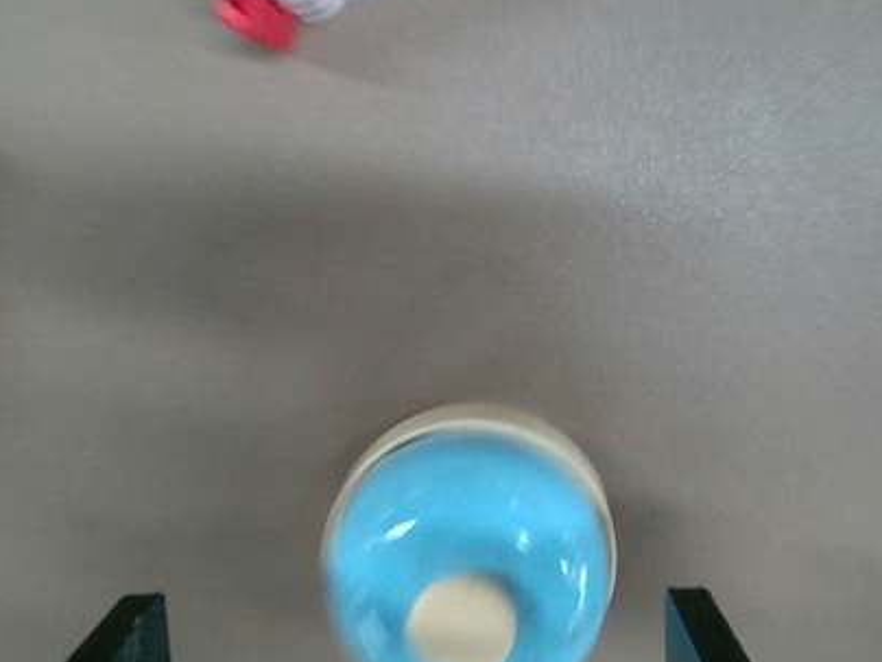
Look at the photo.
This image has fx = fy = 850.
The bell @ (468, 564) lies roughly 0.016 m from the fingertips.
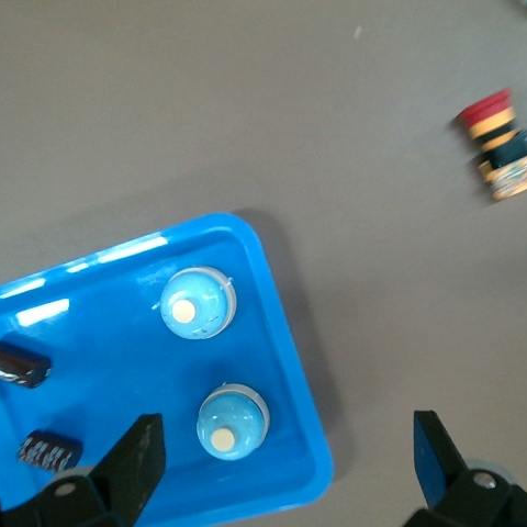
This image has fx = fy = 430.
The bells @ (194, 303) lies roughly 0.201 m from the fingertips.
